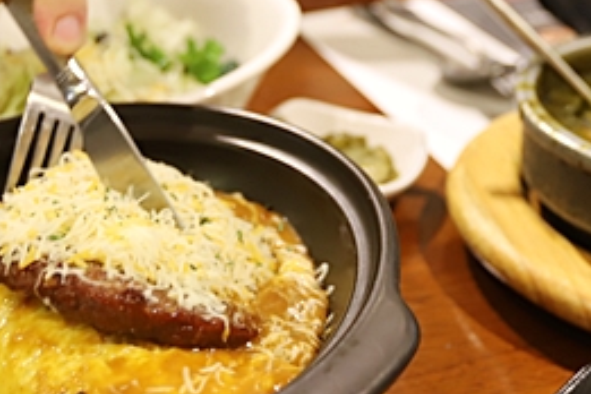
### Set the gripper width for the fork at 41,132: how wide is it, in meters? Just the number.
0.021

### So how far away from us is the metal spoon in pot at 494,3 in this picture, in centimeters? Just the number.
45.8

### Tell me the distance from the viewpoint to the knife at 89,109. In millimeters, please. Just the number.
379

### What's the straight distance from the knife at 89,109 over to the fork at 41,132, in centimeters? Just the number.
2.6

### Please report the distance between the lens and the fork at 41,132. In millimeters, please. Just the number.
395

